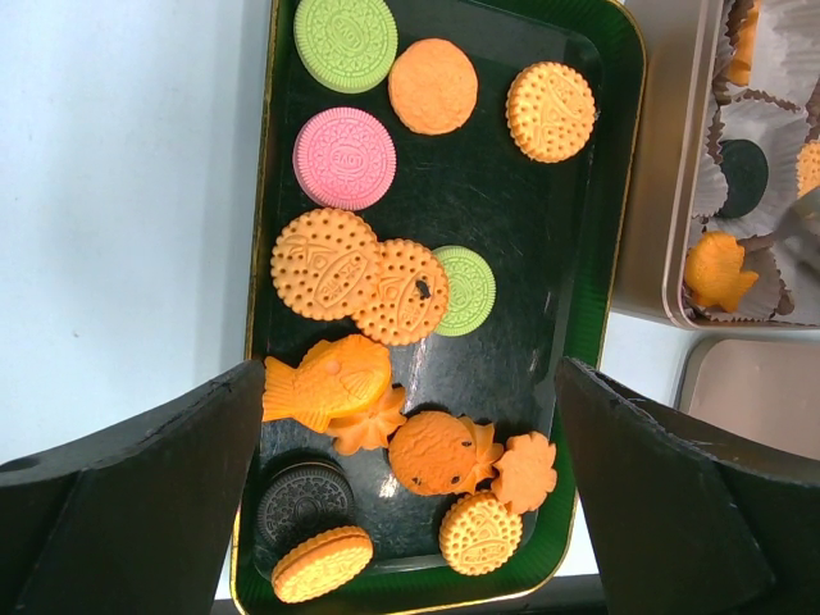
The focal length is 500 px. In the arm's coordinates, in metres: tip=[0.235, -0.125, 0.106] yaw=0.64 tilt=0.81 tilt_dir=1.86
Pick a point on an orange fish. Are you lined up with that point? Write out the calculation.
Orange fish: pixel (323, 382)
Spot straight below the gripper: (342, 323)
Offset right in the picture: about -0.013 m
Offset up in the picture: about -0.023 m
Picture right, in the arm's axes = (cos(yaw), sin(yaw)) = (cos(0.64), sin(0.64)) = (0.802, 0.597)
Picture up, in the arm's axes = (-sin(yaw), cos(yaw)) = (-0.597, 0.802)
Move = offset right * picture right + offset up * picture up = -0.013 * (0.802, 0.597) + (-0.023) * (-0.597, 0.802) = (0.003, -0.026) m
Goal = tip + move = (0.235, -0.125) + (0.003, -0.026) = (0.238, -0.151) m
Distance to move = sqrt(0.003^2 + (-0.026)^2) = 0.026 m
Lined up (within 0.02 m)? 0.026 >= 0.02, so no
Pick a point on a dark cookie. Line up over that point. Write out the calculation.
Dark cookie: pixel (742, 176)
Spot straight below the gripper: (342, 323)
Offset right in the picture: about 0.238 m
Offset up in the picture: about 0.076 m
Picture right, in the arm's axes = (cos(yaw), sin(yaw)) = (cos(0.64), sin(0.64)) = (0.802, 0.597)
Picture up, in the arm's axes = (-sin(yaw), cos(yaw)) = (-0.597, 0.802)
Move = offset right * picture right + offset up * picture up = 0.238 * (0.802, 0.597) + 0.076 * (-0.597, 0.802) = (0.146, 0.203) m
Goal = tip + move = (0.235, -0.125) + (0.146, 0.203) = (0.381, 0.078) m
Distance to move = sqrt(0.146^2 + 0.203^2) = 0.250 m
Lined up already (within 0.02 m)? 0.250 >= 0.02, so no
